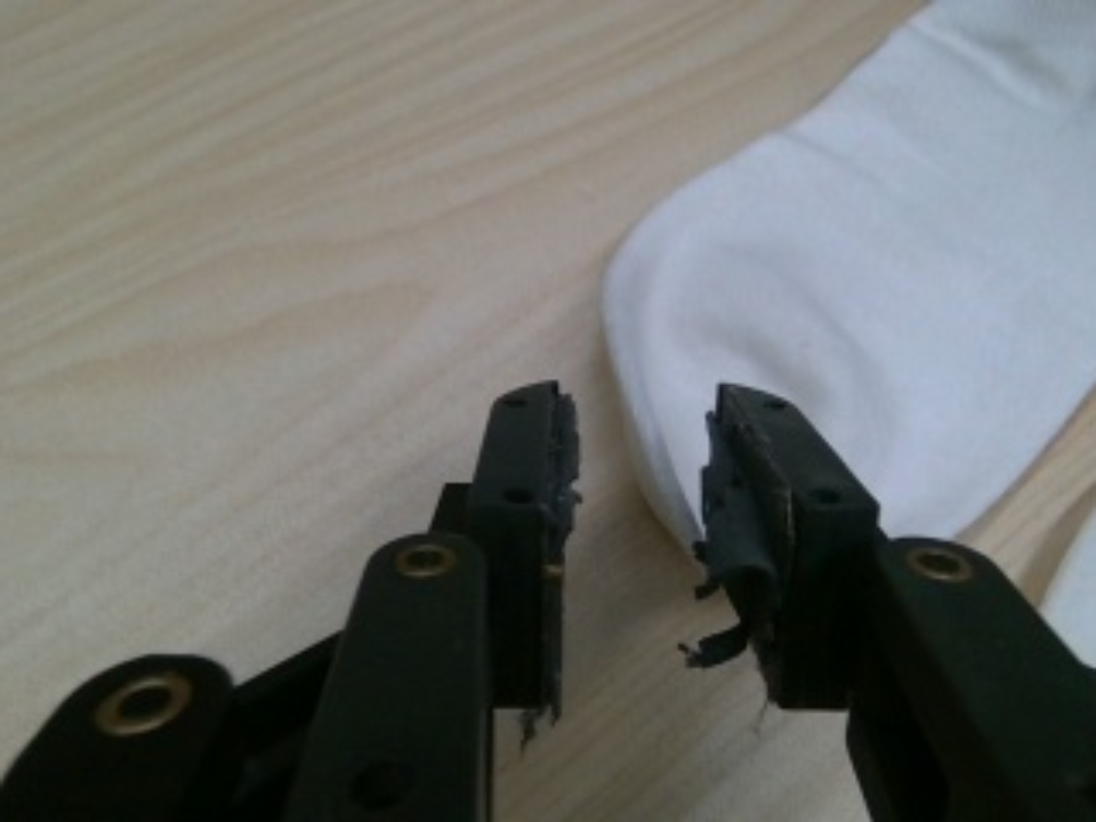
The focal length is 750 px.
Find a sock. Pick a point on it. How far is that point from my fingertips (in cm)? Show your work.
Where the fingertips would meet: pixel (639, 460), depth ≈ 11.4 cm
Sock: pixel (909, 268), depth ≈ 14.5 cm
Ahead = object depth - fingertip depth = 14.5 - 11.4 = 3.1 cm
Right of the fingertips ≈ 5.6 cm
Down from the fingertips ≈ -3.5 cm
Distance = √(ahead² + right² + down²) = √(3.1² + 5.6² + (-3.5)²) = 7.3 cm
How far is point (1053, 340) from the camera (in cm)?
14.5
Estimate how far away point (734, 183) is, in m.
0.151
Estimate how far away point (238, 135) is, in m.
0.155
